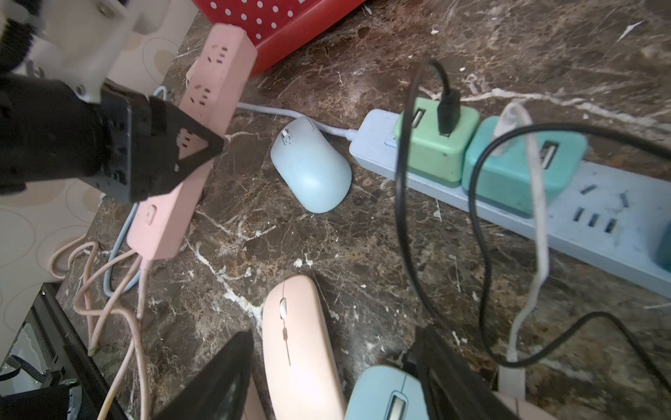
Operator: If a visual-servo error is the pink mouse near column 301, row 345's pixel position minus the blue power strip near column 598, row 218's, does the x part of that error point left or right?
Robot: left
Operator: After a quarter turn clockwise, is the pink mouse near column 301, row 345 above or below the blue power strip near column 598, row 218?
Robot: above
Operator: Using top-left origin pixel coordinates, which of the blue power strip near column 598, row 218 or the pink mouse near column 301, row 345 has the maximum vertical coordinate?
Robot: the pink mouse
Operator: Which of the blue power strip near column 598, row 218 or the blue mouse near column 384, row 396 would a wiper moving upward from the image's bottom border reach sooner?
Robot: the blue mouse
